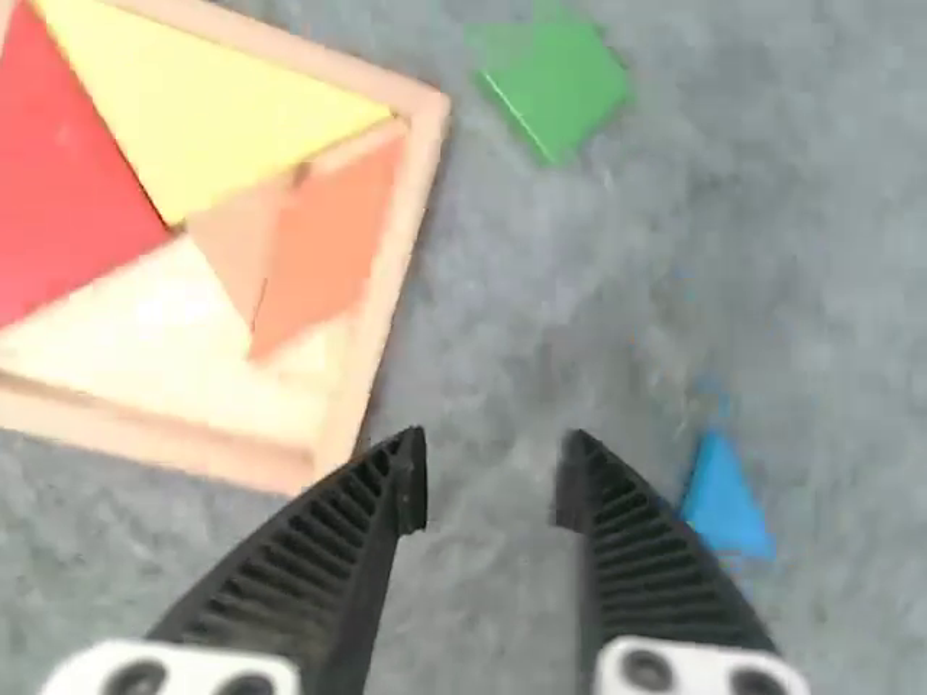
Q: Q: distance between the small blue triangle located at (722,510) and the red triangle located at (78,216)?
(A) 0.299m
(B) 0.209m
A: B
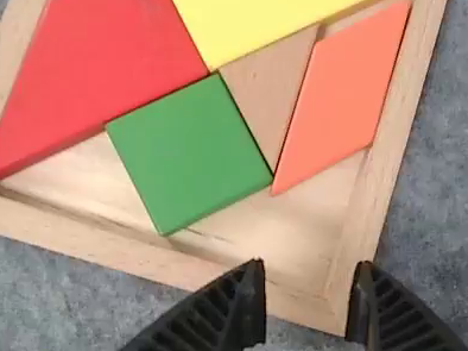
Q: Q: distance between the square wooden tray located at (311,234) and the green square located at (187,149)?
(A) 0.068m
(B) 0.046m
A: B
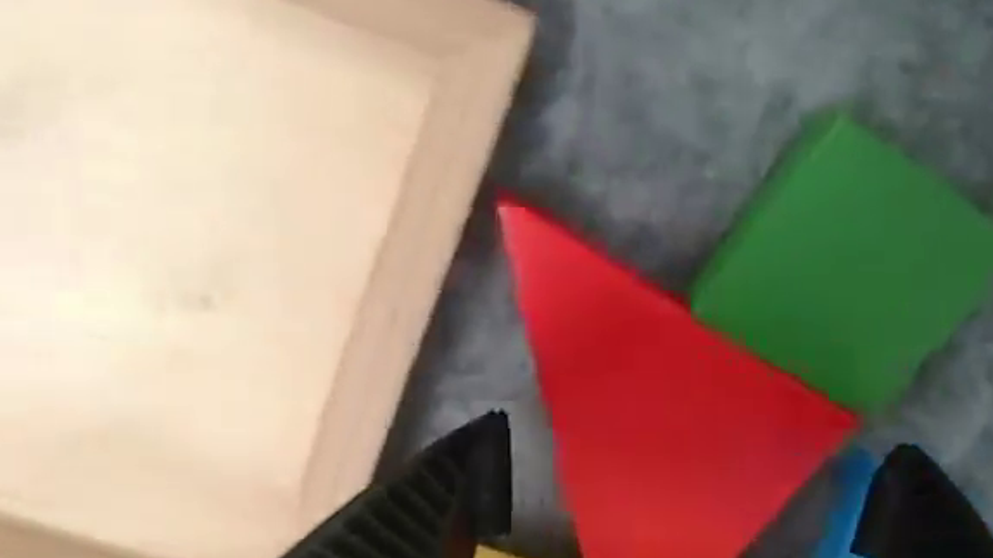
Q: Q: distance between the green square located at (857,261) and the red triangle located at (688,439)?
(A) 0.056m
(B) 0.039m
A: B
